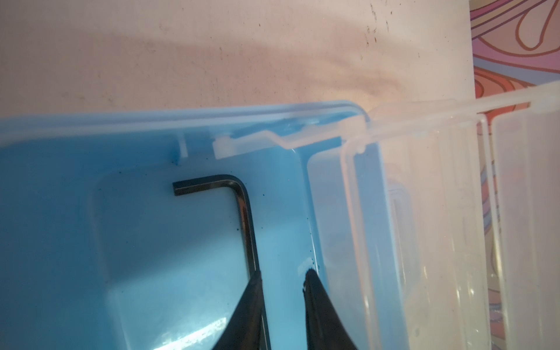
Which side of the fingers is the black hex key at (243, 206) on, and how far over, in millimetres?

left: 26 mm

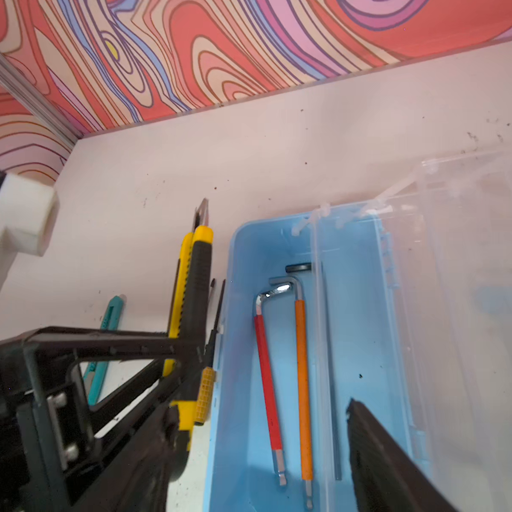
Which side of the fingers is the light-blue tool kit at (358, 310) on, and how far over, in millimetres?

right: 114 mm

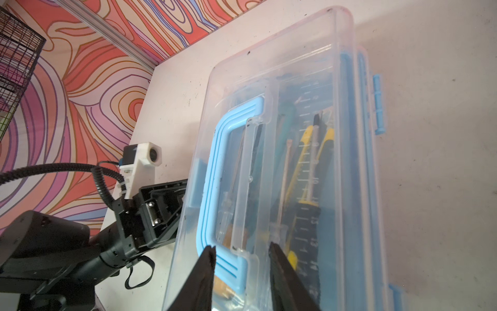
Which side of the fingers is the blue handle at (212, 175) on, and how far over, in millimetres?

left: 21 mm

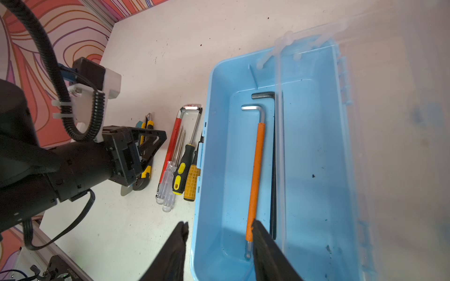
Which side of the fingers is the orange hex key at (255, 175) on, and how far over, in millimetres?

right: 60 mm

